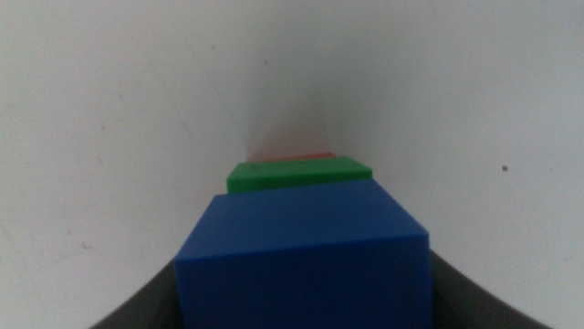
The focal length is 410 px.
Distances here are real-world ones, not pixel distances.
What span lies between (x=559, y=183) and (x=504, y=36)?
0.090m

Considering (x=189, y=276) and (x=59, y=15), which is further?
(x=59, y=15)

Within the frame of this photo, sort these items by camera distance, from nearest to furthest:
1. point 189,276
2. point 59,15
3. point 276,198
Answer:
point 189,276, point 276,198, point 59,15

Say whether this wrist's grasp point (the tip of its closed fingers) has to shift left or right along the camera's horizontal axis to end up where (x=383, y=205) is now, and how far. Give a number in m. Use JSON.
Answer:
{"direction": "right", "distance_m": 0.022}

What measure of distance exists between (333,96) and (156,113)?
0.328 ft

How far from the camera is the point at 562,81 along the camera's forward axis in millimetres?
231

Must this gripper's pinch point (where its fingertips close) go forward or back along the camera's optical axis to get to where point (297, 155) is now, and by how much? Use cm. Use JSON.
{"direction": "forward", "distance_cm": 11.7}

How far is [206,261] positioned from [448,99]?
185mm

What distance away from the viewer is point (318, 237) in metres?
0.098

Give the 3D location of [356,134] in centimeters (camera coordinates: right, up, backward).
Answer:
(3.4, 1.8, -23.5)

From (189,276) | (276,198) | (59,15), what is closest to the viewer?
(189,276)

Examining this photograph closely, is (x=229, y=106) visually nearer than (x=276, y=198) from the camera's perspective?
No

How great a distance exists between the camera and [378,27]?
228mm

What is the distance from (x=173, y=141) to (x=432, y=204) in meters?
0.152

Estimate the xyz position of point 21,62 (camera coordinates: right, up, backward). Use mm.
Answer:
(-153, 58, -229)

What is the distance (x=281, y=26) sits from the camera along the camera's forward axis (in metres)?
0.227

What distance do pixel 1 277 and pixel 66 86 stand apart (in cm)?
12.1

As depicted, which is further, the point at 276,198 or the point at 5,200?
the point at 5,200

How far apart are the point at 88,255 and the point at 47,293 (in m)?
0.035

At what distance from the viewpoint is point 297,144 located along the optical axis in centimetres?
23.5

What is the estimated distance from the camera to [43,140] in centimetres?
23.5

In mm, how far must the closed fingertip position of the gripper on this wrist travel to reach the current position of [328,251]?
28

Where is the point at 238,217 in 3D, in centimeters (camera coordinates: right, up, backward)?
(-1.7, -1.5, -12.3)

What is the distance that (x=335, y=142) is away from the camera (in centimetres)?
23.6

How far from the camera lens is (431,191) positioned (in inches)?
9.41

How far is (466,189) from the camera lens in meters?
0.239

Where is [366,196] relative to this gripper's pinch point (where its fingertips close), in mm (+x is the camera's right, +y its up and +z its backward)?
(19, 19, -16)
